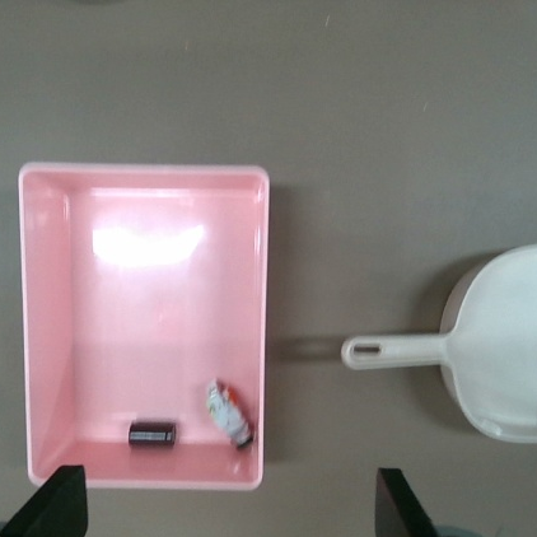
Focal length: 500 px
Straight-line distance, the pink bin at [144, 257] to the handle at [364, 350]: 11.2 in.
The width of the pink bin is 10.3 in.
The camera is separated from the pink bin by 22.9 in.
